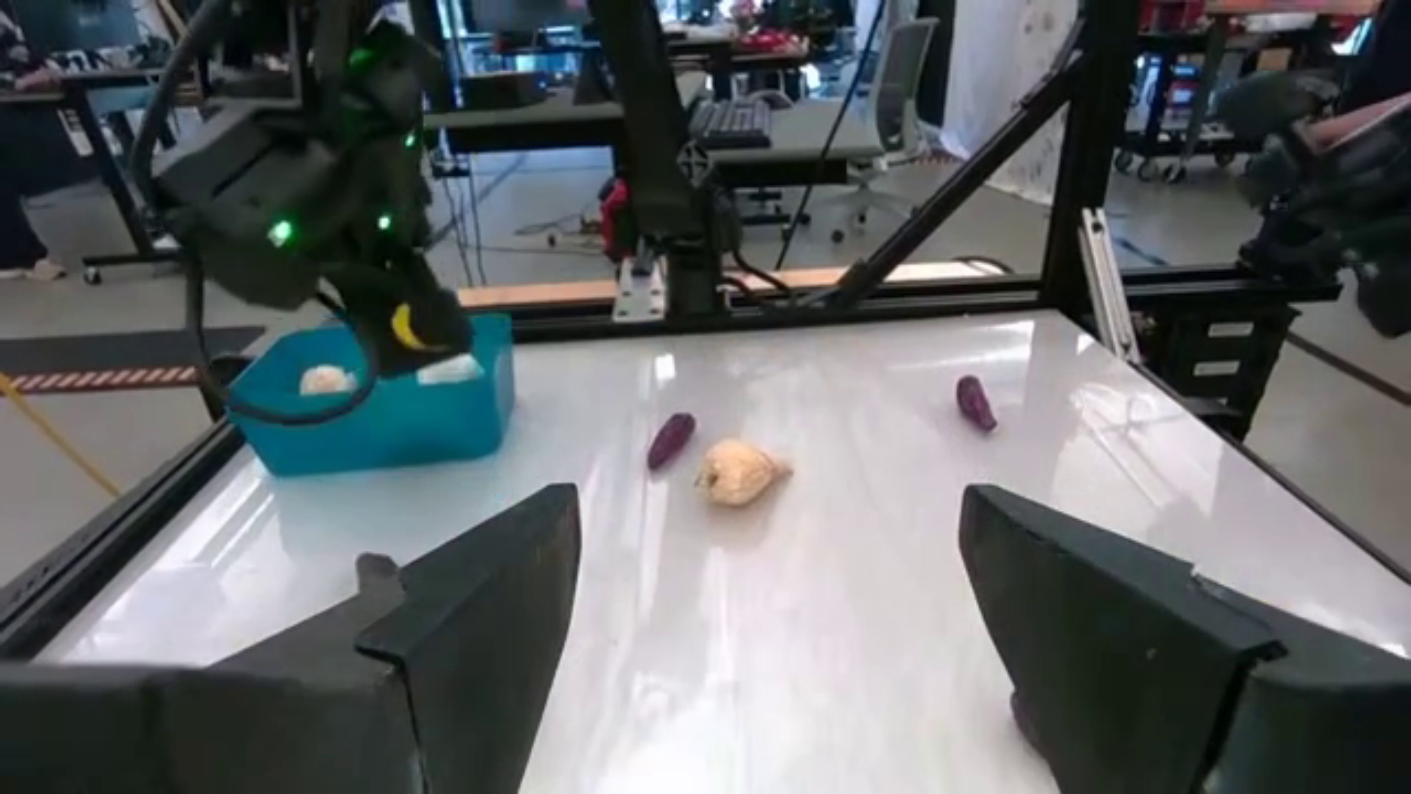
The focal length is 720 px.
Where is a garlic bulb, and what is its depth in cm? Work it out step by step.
Location: (737, 475)
Edges: (705, 462), (765, 488)
Size in pixels = sqrt((765 - 705)^2 + (488 - 462)^2) = 65 px
True size ≈ 4.3 cm
Depth = focal length * true size / size in pixels = 720 * 4.3 / 65 = 47.6 cm
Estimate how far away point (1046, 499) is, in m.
0.450
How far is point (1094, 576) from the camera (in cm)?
7.7
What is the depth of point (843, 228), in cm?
337.8
